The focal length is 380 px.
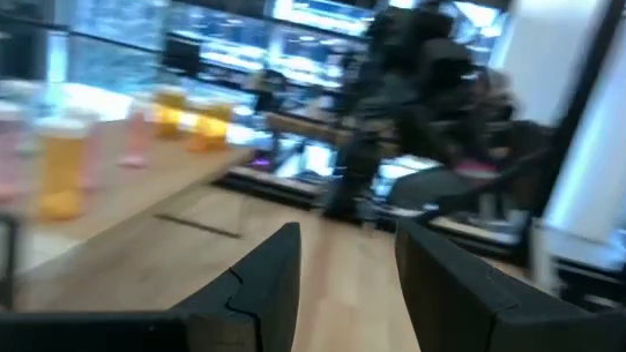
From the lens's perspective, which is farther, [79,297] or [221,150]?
[221,150]

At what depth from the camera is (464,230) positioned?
82.8cm

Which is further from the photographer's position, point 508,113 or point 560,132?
point 560,132

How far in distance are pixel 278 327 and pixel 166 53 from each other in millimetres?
4505

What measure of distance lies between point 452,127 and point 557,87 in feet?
13.867

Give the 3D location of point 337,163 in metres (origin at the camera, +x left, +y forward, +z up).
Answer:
(-0.050, 0.755, 0.026)

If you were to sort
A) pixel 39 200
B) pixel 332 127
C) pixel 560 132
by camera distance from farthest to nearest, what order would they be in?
1. pixel 332 127
2. pixel 560 132
3. pixel 39 200

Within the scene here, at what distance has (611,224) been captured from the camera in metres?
3.715

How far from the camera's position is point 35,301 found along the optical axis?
14.20 inches

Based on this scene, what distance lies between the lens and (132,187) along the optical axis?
12.15 inches

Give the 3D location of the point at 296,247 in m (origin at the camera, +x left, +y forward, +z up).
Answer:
(0.004, 0.089, -0.017)

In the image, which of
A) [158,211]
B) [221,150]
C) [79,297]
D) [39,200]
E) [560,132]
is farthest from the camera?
[560,132]

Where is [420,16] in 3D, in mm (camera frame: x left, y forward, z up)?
(-125, 430, 185)

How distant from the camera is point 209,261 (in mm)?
506

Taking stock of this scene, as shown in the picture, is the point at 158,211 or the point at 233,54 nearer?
the point at 158,211

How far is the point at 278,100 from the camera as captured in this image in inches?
152.70

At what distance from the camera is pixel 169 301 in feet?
1.333

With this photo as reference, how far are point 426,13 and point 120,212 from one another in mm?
381

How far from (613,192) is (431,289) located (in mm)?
4669

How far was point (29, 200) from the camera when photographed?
0.245 m

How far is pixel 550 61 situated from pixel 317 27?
2.431m

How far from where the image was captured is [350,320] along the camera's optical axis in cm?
45.1

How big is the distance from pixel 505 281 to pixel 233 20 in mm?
4297
